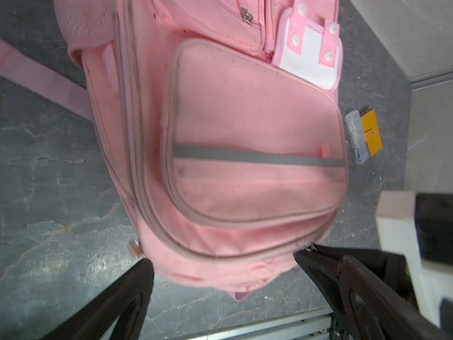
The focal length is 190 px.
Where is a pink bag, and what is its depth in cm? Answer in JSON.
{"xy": [220, 135], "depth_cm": 15.1}
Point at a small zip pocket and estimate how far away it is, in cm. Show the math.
Position in the image: (254, 153)
Edges: (250, 227), (259, 61)
Apparent size = sqrt((259 - 250)**2 + (227 - 61)**2) = 166 px
Physical size ~ 13.9 cm
Distance from the camera = focal length * physical size / apparent size = 190 * 13.9 / 166 = 15.9 cm
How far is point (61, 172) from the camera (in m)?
0.19
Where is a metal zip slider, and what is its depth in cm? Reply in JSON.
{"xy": [246, 16], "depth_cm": 17.7}
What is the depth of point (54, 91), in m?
0.19
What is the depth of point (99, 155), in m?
0.21
